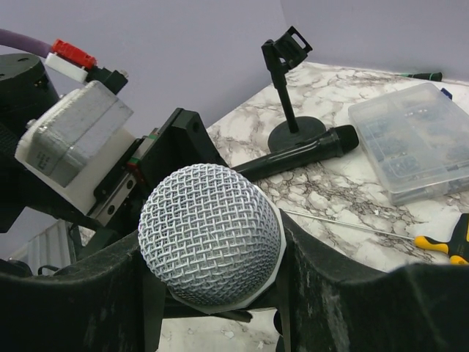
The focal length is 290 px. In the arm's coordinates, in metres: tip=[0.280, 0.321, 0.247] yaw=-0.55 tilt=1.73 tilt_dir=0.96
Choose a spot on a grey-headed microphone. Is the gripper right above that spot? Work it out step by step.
Grey-headed microphone: at (209, 235)
Where the gripper would land: below the picture
Error right in the picture ≈ 0.010 m
Error up in the picture ≈ -0.042 m (measured parallel to the ground, though from here the point appears above the landing spot)
Picture right, in the arm's axes = (cos(yaw), sin(yaw)) = (cos(-0.55), sin(-0.55)) = (0.853, -0.523)
Picture up, in the arm's axes = (-sin(yaw), cos(yaw)) = (0.523, 0.853)
Move = error right × picture right + error up × picture up = 0.010 × (0.853, -0.523) + (-0.042) × (0.523, 0.853) = (-0.013, -0.041) m
New position = tip + move = (0.280, 0.321) + (-0.013, -0.041) = (0.267, 0.280) m
Length of the move = √((-0.013)² + (-0.041)²) = 0.043 m
Lined up (within 0.02 m)? 0.043 ≥ 0.02, so no
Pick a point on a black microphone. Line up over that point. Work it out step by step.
Black microphone: at (293, 153)
Where the gripper would land: below the picture
Error right in the picture ≈ 0.036 m
Error up in the picture ≈ 0.291 m
Picture right, in the arm's axes = (cos(yaw), sin(yaw)) = (cos(-0.55), sin(-0.55)) = (0.853, -0.523)
Picture up, in the arm's axes = (-sin(yaw), cos(yaw)) = (0.523, 0.853)
Move = error right × picture right + error up × picture up = 0.036 × (0.853, -0.523) + 0.291 × (0.523, 0.853) = (0.183, 0.229) m
New position = tip + move = (0.280, 0.321) + (0.183, 0.229) = (0.463, 0.550) m
Length of the move = √(0.183² + 0.229²) = 0.293 m
Lined up to begin with (within 0.02 m)? 0.293 ≥ 0.02, so no
